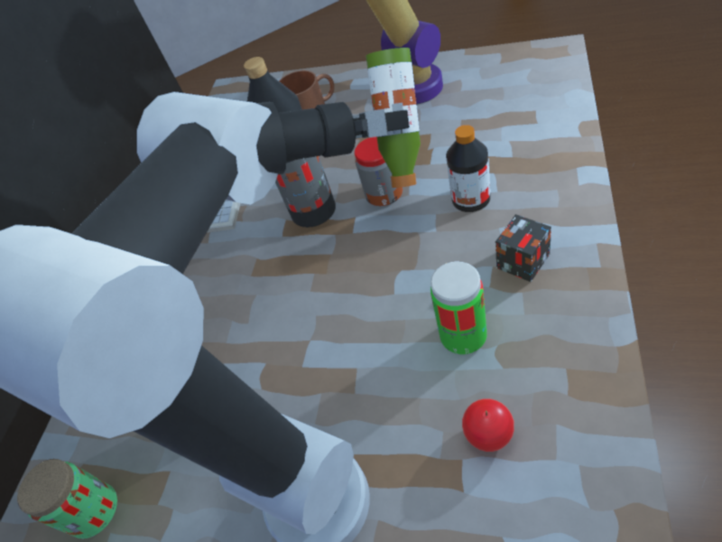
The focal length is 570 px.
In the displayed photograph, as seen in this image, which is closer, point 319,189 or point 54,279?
point 54,279

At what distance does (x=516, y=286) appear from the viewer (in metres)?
0.861

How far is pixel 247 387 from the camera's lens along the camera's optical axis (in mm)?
485

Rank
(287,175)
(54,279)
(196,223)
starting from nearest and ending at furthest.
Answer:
(54,279) → (196,223) → (287,175)

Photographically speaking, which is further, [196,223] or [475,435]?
[475,435]

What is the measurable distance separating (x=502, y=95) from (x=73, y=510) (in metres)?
1.024

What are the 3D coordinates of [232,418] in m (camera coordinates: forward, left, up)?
(0.444, 0.101, -0.116)

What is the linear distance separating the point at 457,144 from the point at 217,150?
47.9cm

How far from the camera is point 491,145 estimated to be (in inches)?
41.97

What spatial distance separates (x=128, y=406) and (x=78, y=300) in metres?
0.074

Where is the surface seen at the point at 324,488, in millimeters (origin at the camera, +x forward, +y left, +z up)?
(592, 38, -227)

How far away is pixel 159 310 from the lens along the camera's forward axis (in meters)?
0.326

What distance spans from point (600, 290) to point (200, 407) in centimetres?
63.0

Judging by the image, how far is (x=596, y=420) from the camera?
2.338 ft

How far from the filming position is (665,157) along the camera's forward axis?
2.050m

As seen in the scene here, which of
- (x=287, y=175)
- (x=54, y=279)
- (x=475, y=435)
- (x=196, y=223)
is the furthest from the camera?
(x=287, y=175)

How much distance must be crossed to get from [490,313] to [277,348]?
332 millimetres

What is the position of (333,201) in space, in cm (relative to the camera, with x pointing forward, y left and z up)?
(104.2, 5.1, 12.7)

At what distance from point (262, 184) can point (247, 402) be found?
23.7 cm

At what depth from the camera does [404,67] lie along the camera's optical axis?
2.055ft

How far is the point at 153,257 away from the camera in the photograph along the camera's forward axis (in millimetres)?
373

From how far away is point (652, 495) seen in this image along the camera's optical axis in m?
0.647
